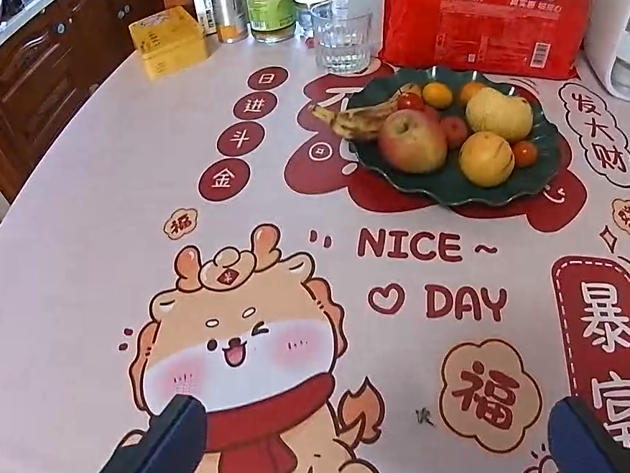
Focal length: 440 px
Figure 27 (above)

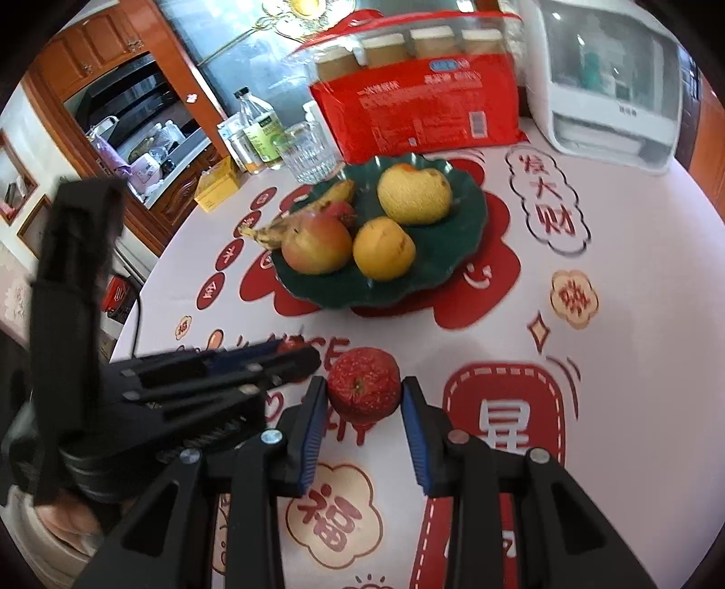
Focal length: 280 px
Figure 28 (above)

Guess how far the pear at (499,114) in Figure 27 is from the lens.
Approx. 418 millimetres.
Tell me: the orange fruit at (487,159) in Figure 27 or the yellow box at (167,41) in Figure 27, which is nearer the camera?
The orange fruit.
